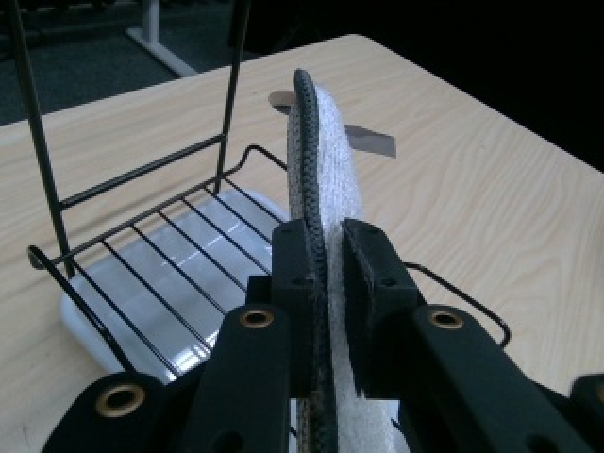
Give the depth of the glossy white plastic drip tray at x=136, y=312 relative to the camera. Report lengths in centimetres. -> Around 21.0cm.
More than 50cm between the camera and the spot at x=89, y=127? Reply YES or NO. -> NO.
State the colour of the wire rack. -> The wire rack is black.
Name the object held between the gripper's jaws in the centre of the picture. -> A grey fabric pad with dark edging
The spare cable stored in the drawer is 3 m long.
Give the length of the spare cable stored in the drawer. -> 3 m
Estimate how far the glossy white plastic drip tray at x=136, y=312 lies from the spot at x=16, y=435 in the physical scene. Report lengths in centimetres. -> Around 7.0cm.
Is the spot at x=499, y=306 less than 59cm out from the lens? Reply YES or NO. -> YES.
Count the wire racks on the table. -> There is one wire rack on the table.
